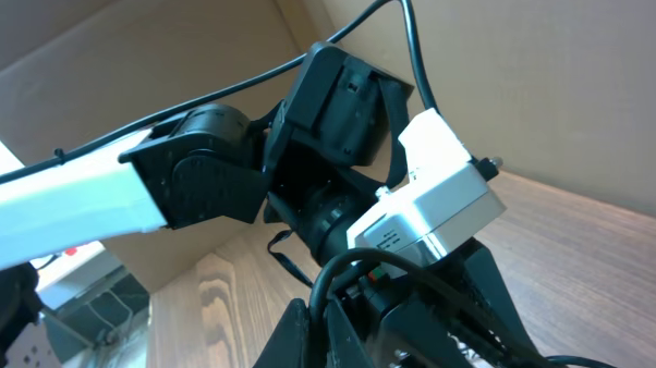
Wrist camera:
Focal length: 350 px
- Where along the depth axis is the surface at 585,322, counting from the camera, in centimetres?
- 41.0 centimetres
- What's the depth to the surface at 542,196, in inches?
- 23.1 inches
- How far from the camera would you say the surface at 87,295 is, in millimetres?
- 2110 millimetres
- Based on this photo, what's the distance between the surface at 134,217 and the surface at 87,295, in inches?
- 95.5 inches
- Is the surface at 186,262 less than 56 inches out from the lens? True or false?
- True
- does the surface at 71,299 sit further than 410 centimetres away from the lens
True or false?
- False
